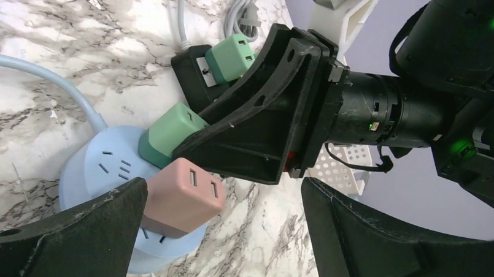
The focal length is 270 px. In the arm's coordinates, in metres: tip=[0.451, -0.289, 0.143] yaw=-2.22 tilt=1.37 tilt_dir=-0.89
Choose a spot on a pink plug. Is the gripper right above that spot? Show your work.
Pink plug: at (186, 199)
Spot straight below the gripper: (207, 187)
Offset right in the image ≈ -0.013 m
Offset up in the image ≈ -0.008 m
Image right, in the arm's axes = (cos(yaw), sin(yaw)) = (cos(-2.22), sin(-2.22)) = (-0.605, -0.797)
Image up, in the arm's axes = (-sin(yaw), cos(yaw)) = (0.797, -0.605)
Move = offset right · image right + offset up · image up = -0.013 · (-0.605, -0.797) + (-0.008) · (0.797, -0.605) = (0.001, 0.015) m
New position = tip + move = (0.451, -0.289) + (0.001, 0.015) = (0.452, -0.274) m
Distance to move = √(0.001² + 0.015²) = 0.015 m
Lined up (within 0.02 m)? 0.015 < 0.02, so yes
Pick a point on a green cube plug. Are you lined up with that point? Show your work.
Green cube plug: at (180, 122)
Spot straight below the gripper: (207, 187)
Offset right in the image ≈ -0.007 m
Offset up in the image ≈ 0.049 m
Image right, in the arm's axes = (cos(yaw), sin(yaw)) = (cos(-2.22), sin(-2.22)) = (-0.605, -0.797)
Image up, in the arm's axes = (-sin(yaw), cos(yaw)) = (0.797, -0.605)
Move = offset right · image right + offset up · image up = -0.007 · (-0.605, -0.797) + 0.049 · (0.797, -0.605) = (0.043, -0.024) m
New position = tip + move = (0.451, -0.289) + (0.043, -0.024) = (0.494, -0.313) m
Distance to move = √(0.043² + (-0.024)²) = 0.049 m
Lined up (within 0.02 m)? 0.049 ≥ 0.02, so no
